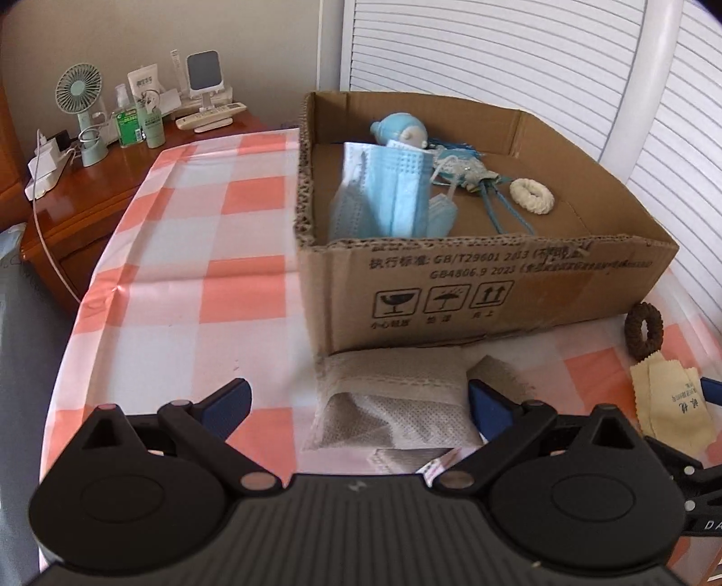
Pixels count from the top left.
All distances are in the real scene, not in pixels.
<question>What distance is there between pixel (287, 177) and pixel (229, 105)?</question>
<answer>The Euclidean distance from pixel (287, 177) to pixel (229, 105) measures 39.6 centimeters.</answer>
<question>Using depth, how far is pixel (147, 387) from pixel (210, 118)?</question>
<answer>Pixel (210, 118) lies at a distance from pixel (147, 387) of about 54.1 centimeters.</answer>
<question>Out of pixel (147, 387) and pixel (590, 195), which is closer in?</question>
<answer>Of pixel (147, 387) and pixel (590, 195), the shallower in depth is pixel (147, 387).</answer>
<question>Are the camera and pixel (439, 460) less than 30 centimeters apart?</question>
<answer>Yes.</answer>
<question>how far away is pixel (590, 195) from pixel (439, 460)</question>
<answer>The straight-line distance between pixel (439, 460) and pixel (590, 195) is 27.0 centimeters.</answer>
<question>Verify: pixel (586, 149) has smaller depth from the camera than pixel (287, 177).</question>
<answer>No.</answer>
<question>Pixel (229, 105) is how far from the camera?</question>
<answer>Looking through the camera, pixel (229, 105) is about 53.4 centimeters away.</answer>
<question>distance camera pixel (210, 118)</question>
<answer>The picture puts pixel (210, 118) at a depth of 50.8 centimeters.</answer>
